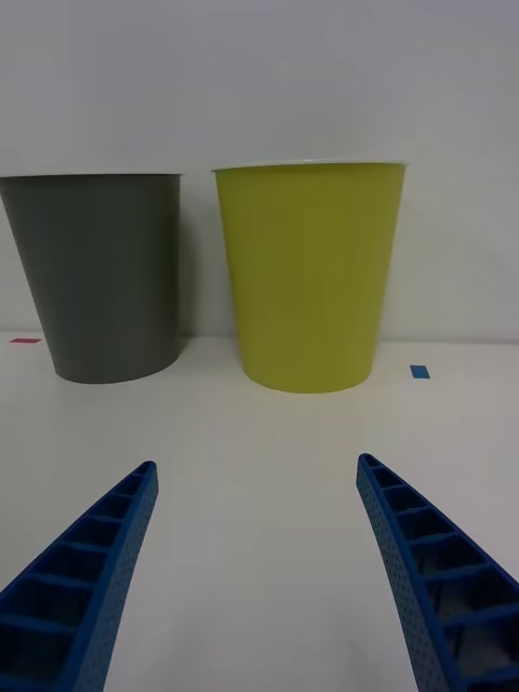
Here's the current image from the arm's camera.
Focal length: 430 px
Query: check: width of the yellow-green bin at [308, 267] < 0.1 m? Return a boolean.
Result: false
